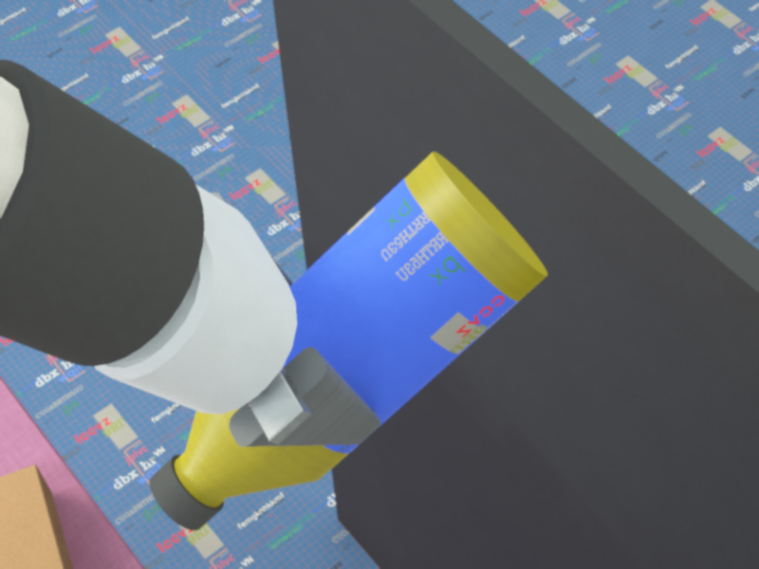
Operator: Relative to the camera, is the bottle seen at (371, 327) nearer than pixel (534, 150)? Answer in JSON.
Robot: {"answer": true}
Operator: Which is further off, pixel (48, 533) or pixel (333, 184)? Answer in JSON.
Robot: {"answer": "pixel (333, 184)"}
Operator: pixel (15, 530) further from lens than pixel (119, 211)
Answer in JSON.
Robot: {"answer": true}
Operator: Is the separation between pixel (70, 563) and the camera under 1 meter? Answer in JSON.
Robot: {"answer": true}
Operator: Estimate the camera's range to pixel (588, 271). Answer in meters. Answer in JSON.
Robot: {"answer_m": 0.764}
Operator: Distance from pixel (119, 211) to the bottle seen at (371, 327) (meters)? Answer in JSON.
Robot: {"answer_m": 0.138}
